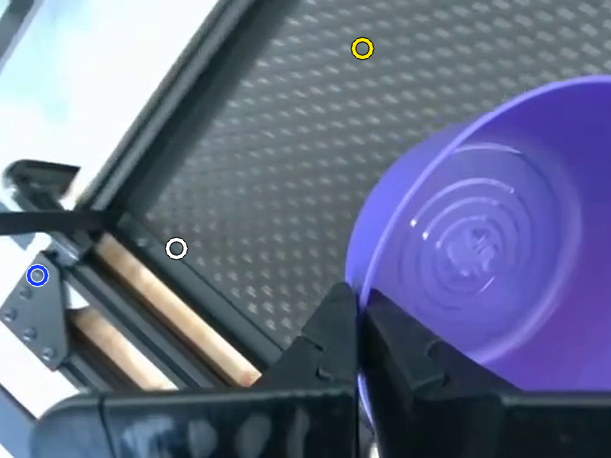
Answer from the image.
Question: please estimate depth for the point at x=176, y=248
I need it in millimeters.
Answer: 286 millimetres

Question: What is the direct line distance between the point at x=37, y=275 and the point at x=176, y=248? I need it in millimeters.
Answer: 95 millimetres

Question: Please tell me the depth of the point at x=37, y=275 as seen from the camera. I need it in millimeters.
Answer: 284 millimetres

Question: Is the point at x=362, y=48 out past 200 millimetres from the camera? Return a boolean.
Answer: true

